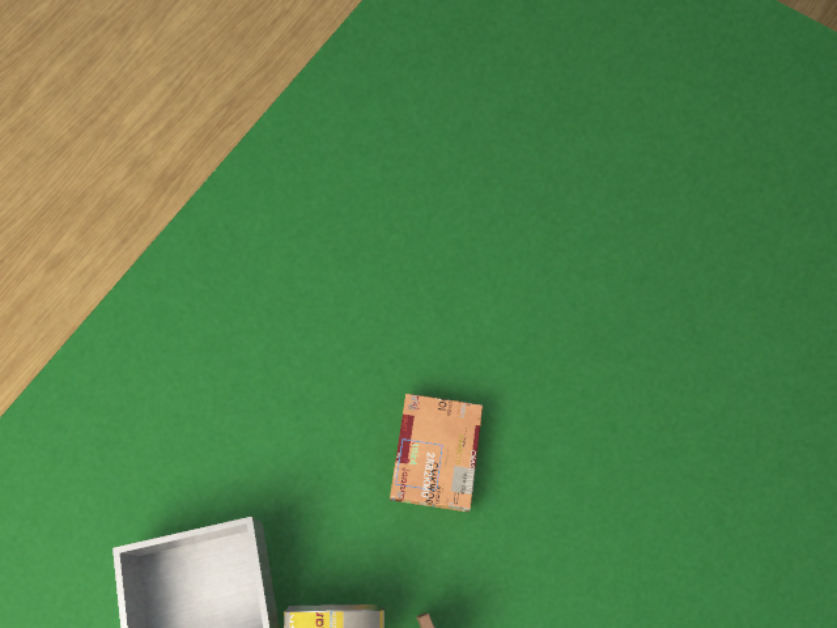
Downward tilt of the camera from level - 70°
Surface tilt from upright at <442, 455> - 90°
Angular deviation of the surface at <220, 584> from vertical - 90°
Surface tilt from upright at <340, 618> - 80°
